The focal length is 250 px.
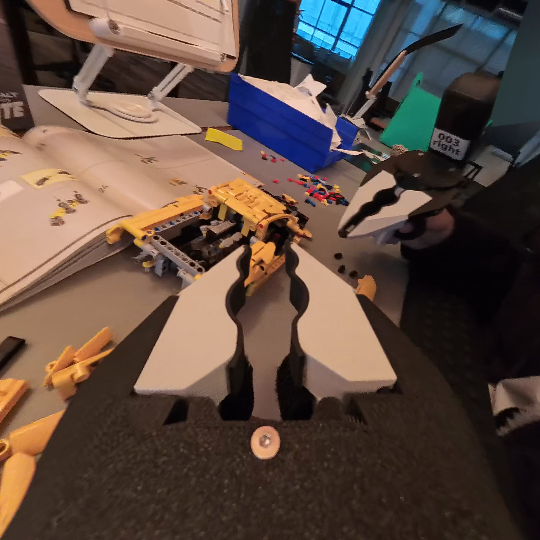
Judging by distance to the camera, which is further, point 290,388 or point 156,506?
point 290,388

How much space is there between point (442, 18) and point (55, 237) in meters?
7.303

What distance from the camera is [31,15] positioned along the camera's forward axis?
1.639 m

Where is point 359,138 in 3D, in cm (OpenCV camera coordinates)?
(41.6, -61.3, 115.1)

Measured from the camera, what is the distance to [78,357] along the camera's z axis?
0.157 m

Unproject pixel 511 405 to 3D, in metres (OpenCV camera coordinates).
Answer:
(0.247, 0.139, 0.254)

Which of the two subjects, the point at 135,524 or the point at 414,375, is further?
the point at 414,375

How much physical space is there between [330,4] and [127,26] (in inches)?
274.74

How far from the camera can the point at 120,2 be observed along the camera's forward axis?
29.9cm

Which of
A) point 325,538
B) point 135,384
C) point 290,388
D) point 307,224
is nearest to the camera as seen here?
point 325,538

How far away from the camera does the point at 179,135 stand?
0.473 metres

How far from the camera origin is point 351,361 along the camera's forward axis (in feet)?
0.230

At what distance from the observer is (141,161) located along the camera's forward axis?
34.4cm

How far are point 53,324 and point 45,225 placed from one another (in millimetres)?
82

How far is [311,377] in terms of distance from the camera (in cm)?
7.0

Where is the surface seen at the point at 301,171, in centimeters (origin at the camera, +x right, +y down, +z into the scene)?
(7.3, -22.9, 57.3)

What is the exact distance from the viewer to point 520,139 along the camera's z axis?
4.397 meters

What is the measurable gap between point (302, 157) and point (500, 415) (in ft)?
1.798

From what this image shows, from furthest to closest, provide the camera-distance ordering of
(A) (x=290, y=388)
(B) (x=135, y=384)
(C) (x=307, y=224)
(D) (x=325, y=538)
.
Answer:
(C) (x=307, y=224)
(A) (x=290, y=388)
(B) (x=135, y=384)
(D) (x=325, y=538)

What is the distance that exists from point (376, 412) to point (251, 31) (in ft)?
4.902

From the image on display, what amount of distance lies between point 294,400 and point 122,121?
50.6 cm

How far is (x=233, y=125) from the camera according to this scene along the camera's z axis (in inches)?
24.90

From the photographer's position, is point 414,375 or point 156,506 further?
point 414,375
